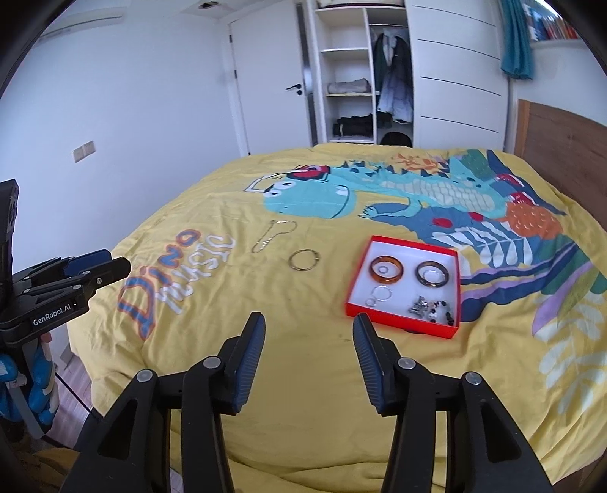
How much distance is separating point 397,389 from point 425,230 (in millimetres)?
584

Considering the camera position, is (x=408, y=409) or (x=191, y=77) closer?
(x=408, y=409)

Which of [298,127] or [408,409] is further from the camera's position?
[298,127]

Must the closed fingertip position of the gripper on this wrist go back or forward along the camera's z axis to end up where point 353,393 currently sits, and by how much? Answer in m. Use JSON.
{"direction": "forward", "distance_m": 0.164}

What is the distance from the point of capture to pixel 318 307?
431 millimetres

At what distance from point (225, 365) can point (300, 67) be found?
2.272 metres

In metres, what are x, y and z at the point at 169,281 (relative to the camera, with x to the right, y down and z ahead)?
(-0.348, 0.058, 0.508)

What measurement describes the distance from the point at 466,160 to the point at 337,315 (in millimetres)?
1079

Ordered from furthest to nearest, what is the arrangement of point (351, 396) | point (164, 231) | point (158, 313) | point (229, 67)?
point (229, 67) > point (164, 231) > point (158, 313) > point (351, 396)

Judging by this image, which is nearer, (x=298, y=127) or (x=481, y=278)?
(x=481, y=278)

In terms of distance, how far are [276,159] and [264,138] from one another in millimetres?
1271

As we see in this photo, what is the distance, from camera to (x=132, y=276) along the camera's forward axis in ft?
1.801

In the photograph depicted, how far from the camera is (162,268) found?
55.4cm

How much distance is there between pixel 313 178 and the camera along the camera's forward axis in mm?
913

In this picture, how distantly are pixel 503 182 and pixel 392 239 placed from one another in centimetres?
67.5

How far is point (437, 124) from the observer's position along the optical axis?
1.249m

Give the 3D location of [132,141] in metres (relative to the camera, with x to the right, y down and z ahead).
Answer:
(-1.276, -0.847, 1.175)

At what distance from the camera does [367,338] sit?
95mm

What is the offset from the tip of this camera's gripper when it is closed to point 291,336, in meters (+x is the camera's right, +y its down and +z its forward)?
(-0.030, 0.096, 0.255)

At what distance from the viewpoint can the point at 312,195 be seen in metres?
0.788

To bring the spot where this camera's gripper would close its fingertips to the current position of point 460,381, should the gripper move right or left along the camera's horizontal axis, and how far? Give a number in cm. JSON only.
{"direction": "right", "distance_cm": 5.6}

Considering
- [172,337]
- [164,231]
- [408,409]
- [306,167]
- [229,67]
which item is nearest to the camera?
[408,409]

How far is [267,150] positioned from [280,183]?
1683 mm

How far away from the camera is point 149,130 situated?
1280 millimetres

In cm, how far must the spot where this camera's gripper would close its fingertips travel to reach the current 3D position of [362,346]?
3.9

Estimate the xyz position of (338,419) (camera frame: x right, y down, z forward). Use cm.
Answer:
(4.1, 22.2, 26.5)

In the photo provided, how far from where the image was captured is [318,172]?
93.3cm
